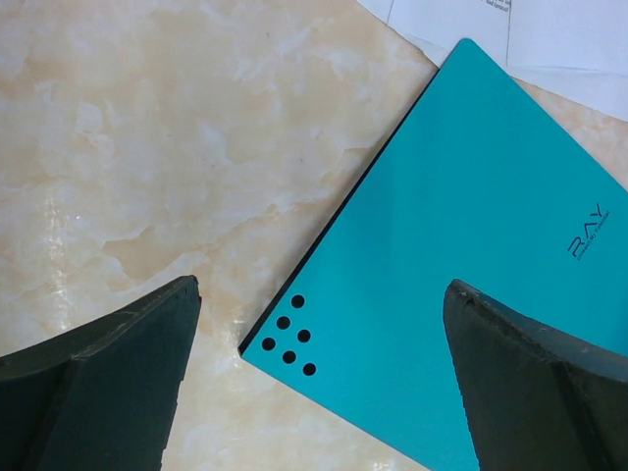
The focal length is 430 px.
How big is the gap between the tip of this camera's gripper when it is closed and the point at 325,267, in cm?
10.2

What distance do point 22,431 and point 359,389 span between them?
222 mm

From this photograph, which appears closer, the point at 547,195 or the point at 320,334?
the point at 320,334

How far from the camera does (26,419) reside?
0.210ft

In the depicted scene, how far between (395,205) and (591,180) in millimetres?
144

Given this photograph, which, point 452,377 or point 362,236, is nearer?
point 362,236

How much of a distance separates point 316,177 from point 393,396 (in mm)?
147

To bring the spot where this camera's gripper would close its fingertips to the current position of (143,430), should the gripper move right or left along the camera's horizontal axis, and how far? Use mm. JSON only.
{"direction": "left", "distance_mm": 44}

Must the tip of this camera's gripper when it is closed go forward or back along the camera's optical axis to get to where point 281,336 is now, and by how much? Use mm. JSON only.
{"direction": "forward", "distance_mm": 99}

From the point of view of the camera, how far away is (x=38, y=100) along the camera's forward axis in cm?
22.4

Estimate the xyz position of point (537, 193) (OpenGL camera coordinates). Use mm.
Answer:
(148, 28, -278)

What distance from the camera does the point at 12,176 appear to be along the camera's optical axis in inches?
8.95

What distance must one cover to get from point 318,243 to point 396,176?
6.3 centimetres

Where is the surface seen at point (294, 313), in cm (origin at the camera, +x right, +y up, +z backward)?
(-1.1, -4.6, -24.9)

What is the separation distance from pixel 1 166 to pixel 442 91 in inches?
9.93

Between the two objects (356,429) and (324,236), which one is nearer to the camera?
(324,236)

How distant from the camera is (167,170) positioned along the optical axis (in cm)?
24.1

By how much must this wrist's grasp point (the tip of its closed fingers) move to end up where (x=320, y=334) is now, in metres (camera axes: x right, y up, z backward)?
(0.003, -0.040, -0.104)

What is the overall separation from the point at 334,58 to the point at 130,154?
0.423 feet

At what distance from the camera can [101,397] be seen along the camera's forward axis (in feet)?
0.280

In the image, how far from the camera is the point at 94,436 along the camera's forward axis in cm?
8.3

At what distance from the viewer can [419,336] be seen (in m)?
0.270

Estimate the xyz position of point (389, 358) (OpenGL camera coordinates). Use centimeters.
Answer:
(4.7, -7.7, -26.6)

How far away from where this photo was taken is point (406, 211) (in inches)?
10.23

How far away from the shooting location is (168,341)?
122 mm
